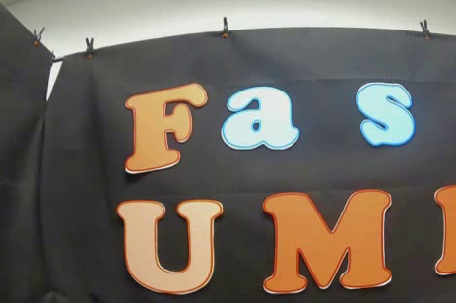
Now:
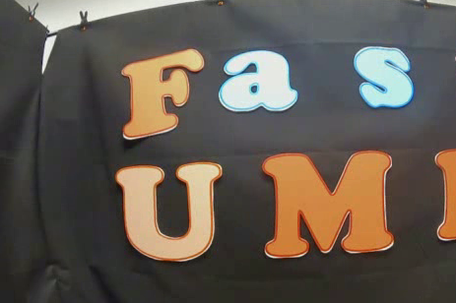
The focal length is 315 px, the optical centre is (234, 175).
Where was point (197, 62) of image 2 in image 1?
[200, 97]
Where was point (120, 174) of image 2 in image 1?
[122, 207]
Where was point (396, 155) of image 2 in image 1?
[396, 194]
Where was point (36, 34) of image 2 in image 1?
[42, 60]
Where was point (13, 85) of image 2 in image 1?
[18, 111]
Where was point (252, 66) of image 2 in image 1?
[255, 102]
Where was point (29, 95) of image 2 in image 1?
[33, 123]
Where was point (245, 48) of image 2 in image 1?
[248, 84]
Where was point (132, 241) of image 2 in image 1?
[132, 273]
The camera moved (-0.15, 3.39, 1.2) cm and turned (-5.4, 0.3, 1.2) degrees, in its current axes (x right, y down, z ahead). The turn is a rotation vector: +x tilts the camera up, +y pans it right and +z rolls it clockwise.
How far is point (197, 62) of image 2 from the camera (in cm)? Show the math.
In image 1: (200, 97)
Lens distortion: too large to triangulate
Estimated depth ≈ 97.4 cm
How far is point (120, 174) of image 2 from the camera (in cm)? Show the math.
In image 1: (122, 207)
Lens distortion: too large to triangulate
Estimated depth ≈ 94.8 cm
